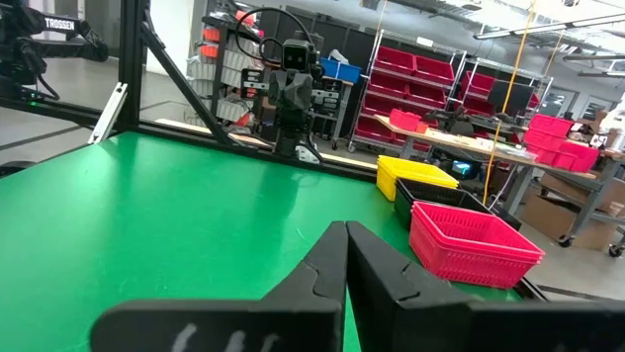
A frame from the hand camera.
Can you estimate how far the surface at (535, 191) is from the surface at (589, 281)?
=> About 120 cm.
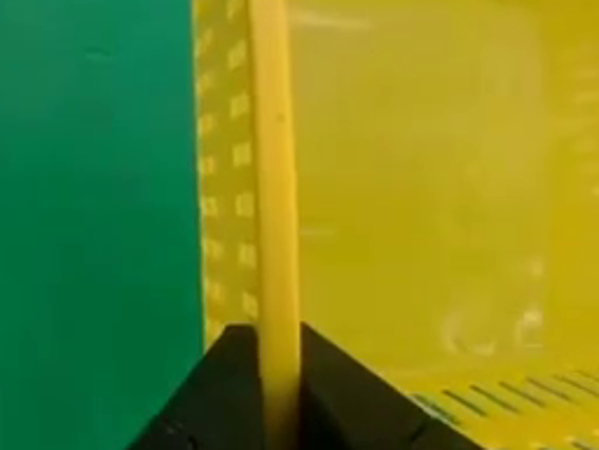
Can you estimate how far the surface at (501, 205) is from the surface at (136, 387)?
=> About 11 cm.
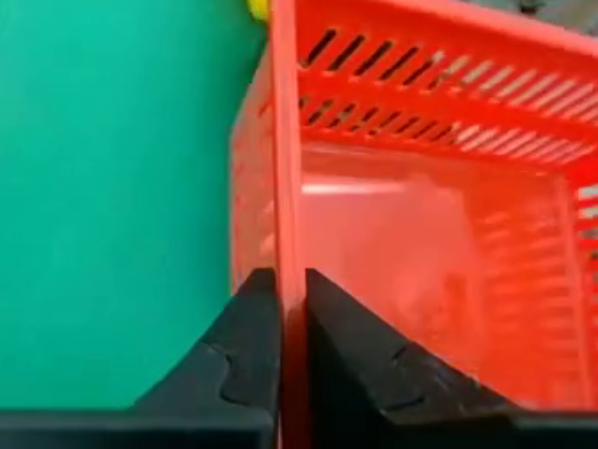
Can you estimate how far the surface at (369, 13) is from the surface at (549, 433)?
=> About 9 cm.
